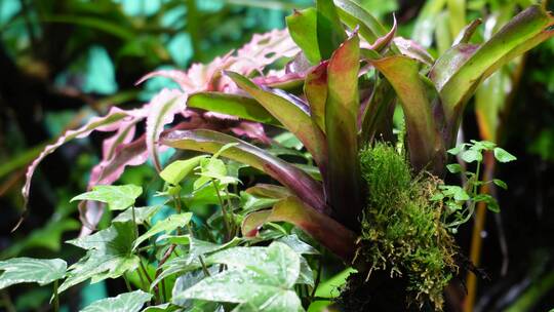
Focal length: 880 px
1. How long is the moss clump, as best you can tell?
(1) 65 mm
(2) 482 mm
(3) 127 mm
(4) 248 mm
3
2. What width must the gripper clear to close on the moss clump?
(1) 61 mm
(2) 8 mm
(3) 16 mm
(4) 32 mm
1
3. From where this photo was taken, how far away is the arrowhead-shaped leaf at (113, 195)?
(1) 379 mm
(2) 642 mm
2
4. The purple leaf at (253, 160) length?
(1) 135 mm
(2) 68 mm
1
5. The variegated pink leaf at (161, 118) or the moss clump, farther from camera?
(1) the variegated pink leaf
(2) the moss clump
1
